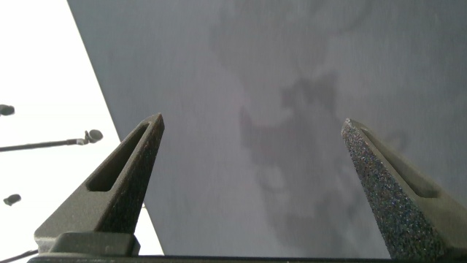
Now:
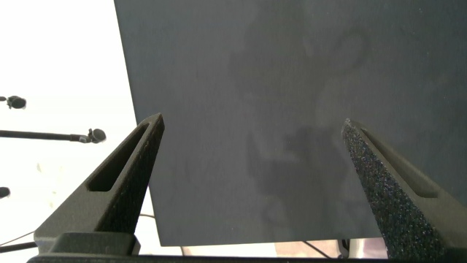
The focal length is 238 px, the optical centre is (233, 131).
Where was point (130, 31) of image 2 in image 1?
[102, 62]
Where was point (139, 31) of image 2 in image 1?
[112, 62]
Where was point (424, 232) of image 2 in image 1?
on the gripper
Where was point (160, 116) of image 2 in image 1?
on the gripper
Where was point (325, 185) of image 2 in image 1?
[332, 216]
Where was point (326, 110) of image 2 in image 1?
[330, 142]
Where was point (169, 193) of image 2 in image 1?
[174, 227]
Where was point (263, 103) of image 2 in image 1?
[261, 136]
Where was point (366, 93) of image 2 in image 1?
[374, 123]
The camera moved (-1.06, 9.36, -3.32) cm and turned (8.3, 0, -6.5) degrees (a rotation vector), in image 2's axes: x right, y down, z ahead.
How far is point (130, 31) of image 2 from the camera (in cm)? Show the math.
Match in image 1: (102, 62)
Lens distortion: small
Without the rotation = (102, 62) rotated by (-8.3, 0, 6.5) degrees = (113, 84)
Shift in y = 84 - 31 = 53 px
Pixels from centre = 84 - 131 = -47 px
Depth = (focal length * move down - pixels from centre * move ahead) / shift = (238 * 9.36 - (-47) * (-3.32)) / 53 = (2227.68 - 156.04) / 53 = 2071.64 / 53 = 39.1 cm
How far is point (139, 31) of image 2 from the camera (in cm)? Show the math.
Match in image 1: (112, 62)
Lens distortion: small
Without the rotation = (112, 62) rotated by (-8.3, 0, 6.5) degrees = (123, 85)
Shift in y = 85 - 31 = 54 px
Pixels from centre = 85 - 131 = -46 px
Depth = (focal length * move down - pixels from centre * move ahead) / shift = (238 * 9.36 - (-46) * (-3.32)) / 54 = (2227.68 - 152.72) / 54 = 2074.96 / 54 = 38.4 cm
